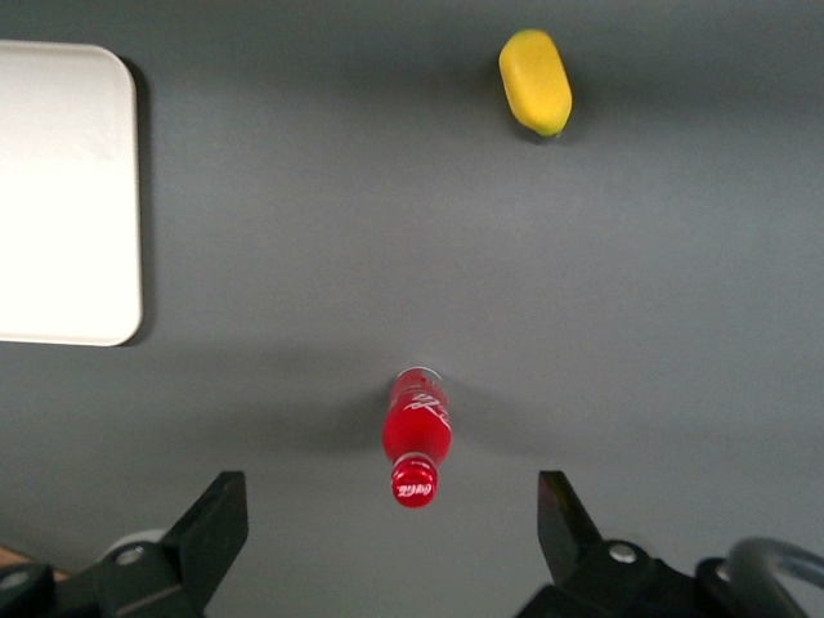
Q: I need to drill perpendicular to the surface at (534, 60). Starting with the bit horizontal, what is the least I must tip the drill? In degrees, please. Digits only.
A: 83
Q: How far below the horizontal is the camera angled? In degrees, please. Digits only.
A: 83
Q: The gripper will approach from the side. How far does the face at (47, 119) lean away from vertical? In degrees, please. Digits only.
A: 90
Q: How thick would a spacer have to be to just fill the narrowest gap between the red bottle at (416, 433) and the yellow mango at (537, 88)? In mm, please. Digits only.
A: 224
